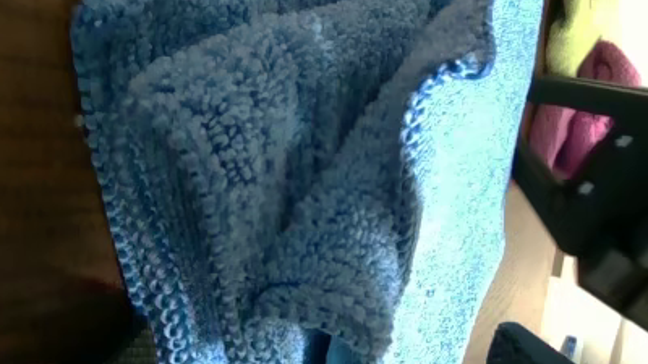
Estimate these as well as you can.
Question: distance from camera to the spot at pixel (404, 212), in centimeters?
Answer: 9.2 cm

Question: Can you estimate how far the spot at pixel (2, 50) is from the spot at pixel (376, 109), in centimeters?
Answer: 6.0 cm

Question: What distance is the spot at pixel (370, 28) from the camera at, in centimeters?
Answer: 10.6 cm

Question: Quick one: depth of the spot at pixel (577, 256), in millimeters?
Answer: 188 mm

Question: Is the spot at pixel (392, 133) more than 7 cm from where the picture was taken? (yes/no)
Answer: yes

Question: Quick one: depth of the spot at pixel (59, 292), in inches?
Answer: 3.3 in

